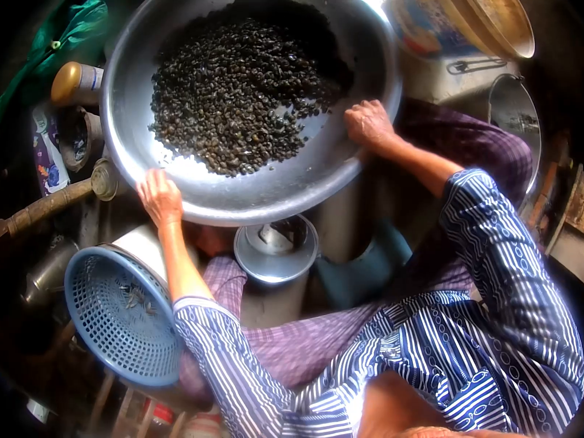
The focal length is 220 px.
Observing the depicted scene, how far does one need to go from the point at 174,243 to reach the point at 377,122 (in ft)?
1.404

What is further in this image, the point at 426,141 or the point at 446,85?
the point at 446,85

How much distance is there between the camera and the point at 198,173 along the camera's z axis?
1.726ft

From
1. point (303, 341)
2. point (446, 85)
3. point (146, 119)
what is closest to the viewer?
point (303, 341)

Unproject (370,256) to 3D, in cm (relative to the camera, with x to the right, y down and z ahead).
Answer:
(19.3, 9.2, 52.2)

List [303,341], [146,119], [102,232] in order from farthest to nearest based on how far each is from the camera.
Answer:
[102,232], [146,119], [303,341]

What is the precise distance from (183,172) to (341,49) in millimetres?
505

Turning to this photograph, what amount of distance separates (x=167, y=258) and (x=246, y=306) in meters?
0.496

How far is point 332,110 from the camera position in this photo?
524 millimetres

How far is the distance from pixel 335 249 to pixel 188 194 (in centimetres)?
45.2

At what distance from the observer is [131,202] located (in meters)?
0.567

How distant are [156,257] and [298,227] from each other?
39.1 cm

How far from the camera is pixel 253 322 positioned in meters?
0.801

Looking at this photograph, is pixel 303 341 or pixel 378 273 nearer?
pixel 303 341

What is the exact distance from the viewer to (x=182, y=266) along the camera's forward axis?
33.5 centimetres

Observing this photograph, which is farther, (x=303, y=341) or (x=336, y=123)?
(x=336, y=123)

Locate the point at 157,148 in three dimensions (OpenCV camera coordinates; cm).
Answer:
(-34.7, -18.2, 48.0)

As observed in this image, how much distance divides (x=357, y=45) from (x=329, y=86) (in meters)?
0.139

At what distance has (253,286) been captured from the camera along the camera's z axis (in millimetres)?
723

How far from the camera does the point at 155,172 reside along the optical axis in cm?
38.5

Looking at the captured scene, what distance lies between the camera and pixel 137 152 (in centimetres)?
39.8

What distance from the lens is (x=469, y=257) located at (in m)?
0.207

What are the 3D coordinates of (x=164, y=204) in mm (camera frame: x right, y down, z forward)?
(-244, -29, 378)
